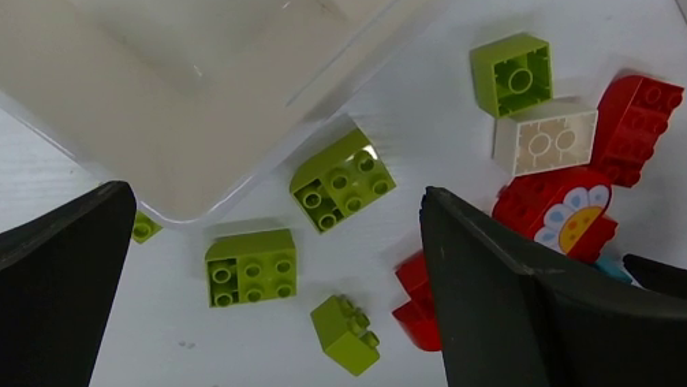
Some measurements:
Query: Would the centre of the photo get closer to the small green lego at 508,67 if the small green lego at 508,67 were nudged slightly rightward?
Result: No.
Query: To get the wider green lego at 344,177 sliding away from the small green lego at 508,67, which side of it do I hit, left or right, camera view?
Result: Right.
Query: To tow the green cube at 142,234 toward the nearer side edge of the picture, do you pull it right?
Result: No.
Query: After rotating the picture half a turn, is the green cube at 142,234 on the right or left of the wider green lego at 344,177?
Result: Right.
Query: Calling sorted(objects, key=lambda o: o.y) on pixel coordinates with y pointing down, which is last, the small green lego at 508,67 or the wider green lego at 344,177?
Result: The wider green lego.
